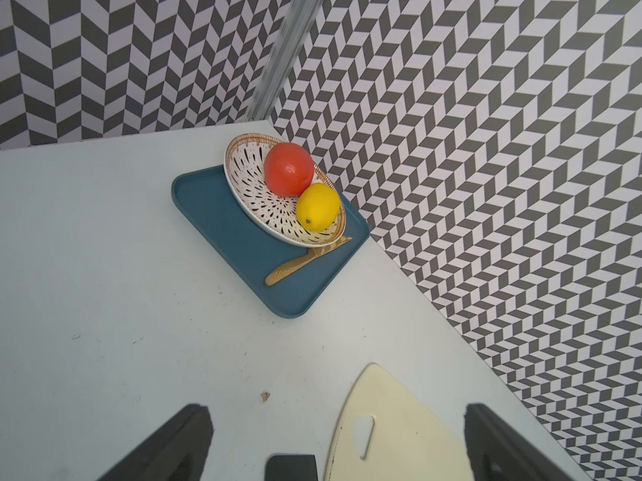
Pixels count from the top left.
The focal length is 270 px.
Query: How far off is the surface at column 288, row 360 from whoever took this picture?
Result: about 324 mm
Query: From the camera, how far is the surface at column 272, row 105?
Result: about 563 mm
Query: Tell me the depth offset from the surface at column 147, row 460 to the surface at column 345, row 72.
Result: about 419 mm
Query: Depth estimate for the surface at column 610, row 428, please.
Result: about 531 mm
Query: what depth is the surface at column 120, row 118 at
Result: about 363 mm
Query: does the camera sit more than 300 mm from the surface at column 458, row 166
(Y/N)
Result: Y
Query: Distance between the surface at column 272, row 105 and the surface at column 610, row 428 please
Result: about 897 mm
